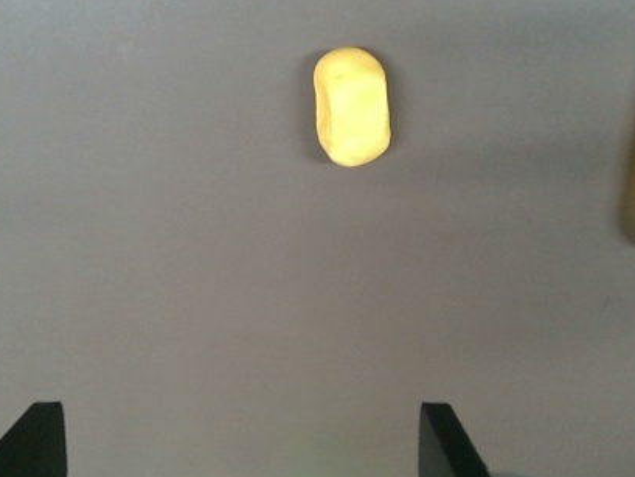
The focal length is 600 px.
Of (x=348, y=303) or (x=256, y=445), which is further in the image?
(x=256, y=445)

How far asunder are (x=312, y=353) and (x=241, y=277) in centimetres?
10.6

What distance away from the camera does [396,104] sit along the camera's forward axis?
1.639 ft

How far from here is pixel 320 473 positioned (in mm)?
650

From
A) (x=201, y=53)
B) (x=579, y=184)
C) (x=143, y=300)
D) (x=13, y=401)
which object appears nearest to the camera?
(x=201, y=53)

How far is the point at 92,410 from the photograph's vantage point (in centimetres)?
61.5

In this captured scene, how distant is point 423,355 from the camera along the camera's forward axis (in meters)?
0.594

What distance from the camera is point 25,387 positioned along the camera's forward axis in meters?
0.603

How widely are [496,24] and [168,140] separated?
283 millimetres

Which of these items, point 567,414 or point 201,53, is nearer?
point 201,53

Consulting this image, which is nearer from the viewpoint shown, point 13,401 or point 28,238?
point 28,238

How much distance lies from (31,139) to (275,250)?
0.234 metres

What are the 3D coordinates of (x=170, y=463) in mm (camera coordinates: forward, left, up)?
(643, 158, -241)

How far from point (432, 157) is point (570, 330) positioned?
0.221 meters

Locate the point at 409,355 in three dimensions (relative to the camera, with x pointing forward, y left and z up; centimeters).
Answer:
(59.3, -8.8, -11.2)

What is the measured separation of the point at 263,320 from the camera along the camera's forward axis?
1.889 feet

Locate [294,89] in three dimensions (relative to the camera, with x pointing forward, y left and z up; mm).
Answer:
(492, 20, 123)

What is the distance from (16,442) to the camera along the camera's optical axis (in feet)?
0.414

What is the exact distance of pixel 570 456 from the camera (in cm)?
64.4

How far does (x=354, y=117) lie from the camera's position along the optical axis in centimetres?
46.1

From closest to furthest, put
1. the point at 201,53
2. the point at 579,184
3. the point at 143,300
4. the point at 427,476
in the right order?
1. the point at 427,476
2. the point at 201,53
3. the point at 579,184
4. the point at 143,300

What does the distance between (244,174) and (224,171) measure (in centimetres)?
1.8

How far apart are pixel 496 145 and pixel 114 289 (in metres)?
0.368
